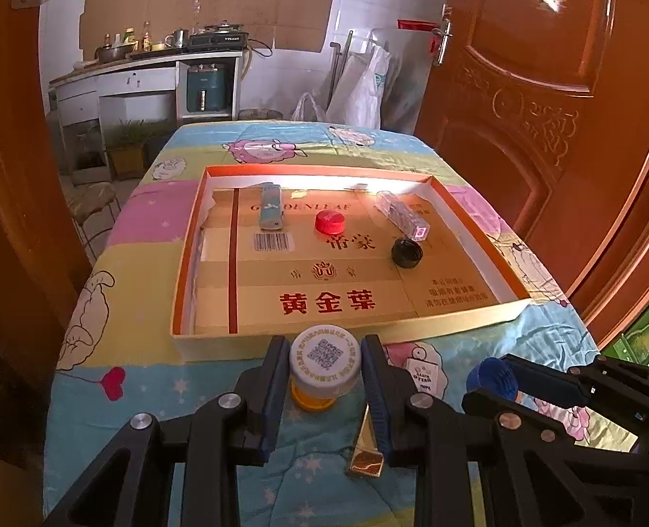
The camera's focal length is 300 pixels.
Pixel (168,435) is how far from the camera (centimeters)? 6.5 centimeters
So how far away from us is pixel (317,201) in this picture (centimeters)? 34.4 centimeters
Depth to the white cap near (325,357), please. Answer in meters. 0.114 meters
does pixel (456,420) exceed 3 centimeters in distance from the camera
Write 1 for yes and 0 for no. 1
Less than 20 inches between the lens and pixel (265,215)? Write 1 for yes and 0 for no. 1
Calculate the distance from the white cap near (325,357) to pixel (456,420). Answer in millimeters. 59 millimeters
